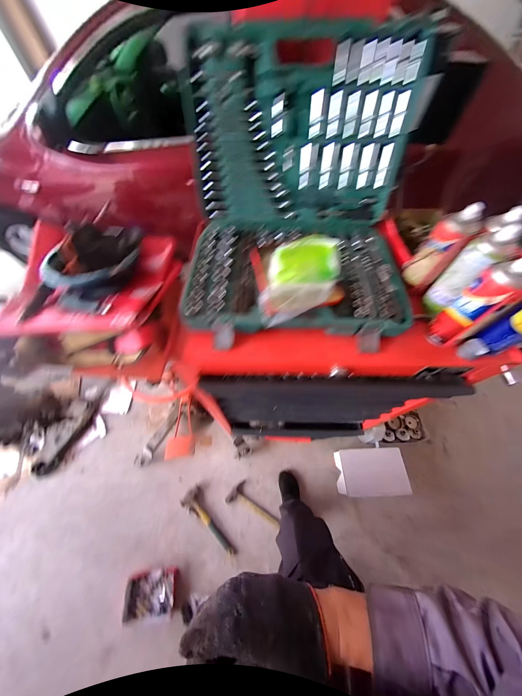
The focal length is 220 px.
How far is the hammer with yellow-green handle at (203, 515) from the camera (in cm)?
111.9
